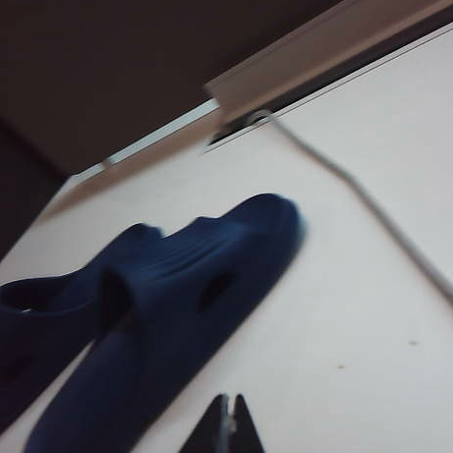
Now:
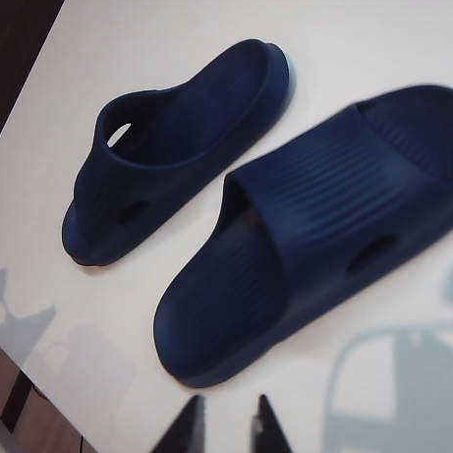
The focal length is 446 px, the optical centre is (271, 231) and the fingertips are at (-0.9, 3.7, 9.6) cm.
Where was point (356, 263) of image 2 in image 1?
[211, 306]
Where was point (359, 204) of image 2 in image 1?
[203, 252]
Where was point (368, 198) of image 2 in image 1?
[210, 247]
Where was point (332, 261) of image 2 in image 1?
[184, 292]
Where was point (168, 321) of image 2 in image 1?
[39, 443]
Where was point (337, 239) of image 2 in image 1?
[186, 272]
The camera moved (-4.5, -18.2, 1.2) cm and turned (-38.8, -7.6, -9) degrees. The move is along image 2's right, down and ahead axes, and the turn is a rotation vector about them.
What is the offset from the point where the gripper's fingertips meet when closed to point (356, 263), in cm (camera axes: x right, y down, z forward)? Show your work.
Match in image 1: (211, 306)
Lens distortion: small
With the camera's turn undone = (211, 306) rotated by (38.8, 7.6, 9) degrees = (283, -24)
Parallax in y = -24 - 263 = -287 px
Pixels from centre = -24 - 231 = -255 px
Depth = (focal length * move down - pixels from centre * move ahead) / parallax = (446 * (-18.2) - (-255) * 1.2) / (-287) = (-8117.2 - (-306)) / (-287) = -7811.2 / (-287) = 27.2 cm
Right of the camera = (x - centre x) * depth / focal length = (356 - 271) * 27.2 / 446 = 5.2 cm
Down from the camera = (y - centre y) * depth / focal length = (263 - 231) * 27.2 / 446 = 2.0 cm
Offset = (right, down, depth) - fingertips = (5.2, 2.0, 27.2) - (-0.9, 3.7, 9.6) = (6.1, -1.7, 17.6) cm
Between the fingers? no
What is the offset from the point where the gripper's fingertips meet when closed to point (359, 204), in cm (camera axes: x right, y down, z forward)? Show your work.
Match in image 1: (203, 252)
Lens distortion: small
With the camera's turn undone = (203, 252) rotated by (38.8, 7.6, 9) degrees = (281, -101)
Parallax in y = -101 - 204 = -305 px
Pixels from centre = -101 - 231 = -332 px
Depth = (focal length * move down - pixels from centre * move ahead) / parallax = (446 * (-18.2) - (-332) * 1.2) / (-305) = (-8117.2 - (-398.4)) / (-305) = -7718.8 / (-305) = 25.3 cm
Right of the camera = (x - centre x) * depth / focal length = (359 - 271) * 25.3 / 446 = 5.0 cm
Down from the camera = (y - centre y) * depth / focal length = (204 - 231) * 25.3 / 446 = -1.5 cm
Offset = (right, down, depth) - fingertips = (5.0, -1.5, 25.3) - (-0.9, 3.7, 9.6) = (5.9, -5.2, 15.7) cm
Between the fingers? no
